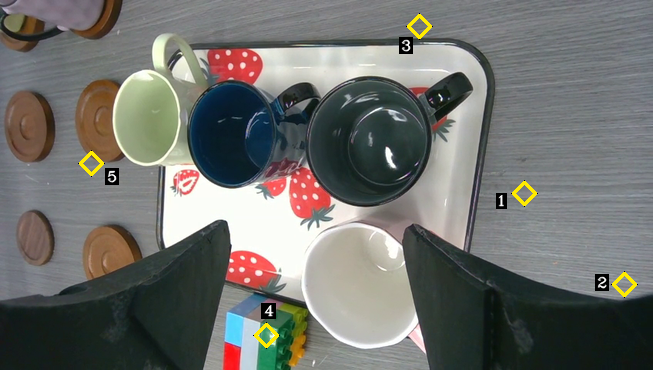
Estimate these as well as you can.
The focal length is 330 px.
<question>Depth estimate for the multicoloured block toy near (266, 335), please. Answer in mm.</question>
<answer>309mm</answer>
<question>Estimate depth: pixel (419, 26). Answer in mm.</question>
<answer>297mm</answer>
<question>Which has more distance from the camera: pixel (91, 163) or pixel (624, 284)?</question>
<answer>Pixel (91, 163)</answer>
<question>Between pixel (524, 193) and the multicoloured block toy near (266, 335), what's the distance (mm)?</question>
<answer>260mm</answer>
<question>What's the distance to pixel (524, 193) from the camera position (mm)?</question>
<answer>277mm</answer>
